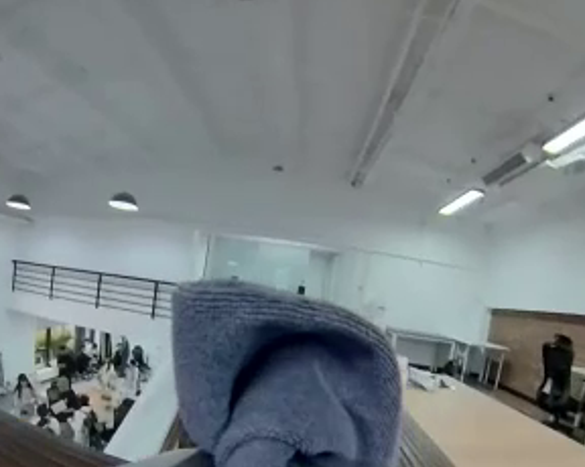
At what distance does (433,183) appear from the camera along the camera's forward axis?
18.814ft

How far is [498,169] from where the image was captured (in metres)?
3.541

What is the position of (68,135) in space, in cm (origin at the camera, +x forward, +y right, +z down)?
(495.5, -410.4, -205.9)

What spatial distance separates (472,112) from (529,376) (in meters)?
4.041

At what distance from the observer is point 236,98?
14.353 feet

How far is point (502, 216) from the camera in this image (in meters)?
5.621

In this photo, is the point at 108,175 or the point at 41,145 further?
the point at 108,175

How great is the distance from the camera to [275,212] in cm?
660.5

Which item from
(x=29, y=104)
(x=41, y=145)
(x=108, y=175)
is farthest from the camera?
(x=108, y=175)

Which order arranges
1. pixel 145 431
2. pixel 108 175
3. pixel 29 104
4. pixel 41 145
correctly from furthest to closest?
pixel 108 175, pixel 41 145, pixel 29 104, pixel 145 431

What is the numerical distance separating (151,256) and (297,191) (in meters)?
3.657

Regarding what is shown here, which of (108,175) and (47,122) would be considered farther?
(108,175)

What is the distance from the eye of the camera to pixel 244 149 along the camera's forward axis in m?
5.919

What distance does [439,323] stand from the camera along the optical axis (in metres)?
5.876

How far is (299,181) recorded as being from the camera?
6594 millimetres

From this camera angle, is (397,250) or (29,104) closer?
(29,104)

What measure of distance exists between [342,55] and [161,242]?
5392 mm

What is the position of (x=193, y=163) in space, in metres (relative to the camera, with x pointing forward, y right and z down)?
(6.568, -2.095, -1.577)

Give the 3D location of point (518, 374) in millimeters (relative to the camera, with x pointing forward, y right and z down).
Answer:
(4380, 3946, 2167)

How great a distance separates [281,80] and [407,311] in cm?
473.1

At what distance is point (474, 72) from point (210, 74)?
119.39 inches

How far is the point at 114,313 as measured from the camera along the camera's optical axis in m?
6.381

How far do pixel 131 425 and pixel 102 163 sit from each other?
5678mm
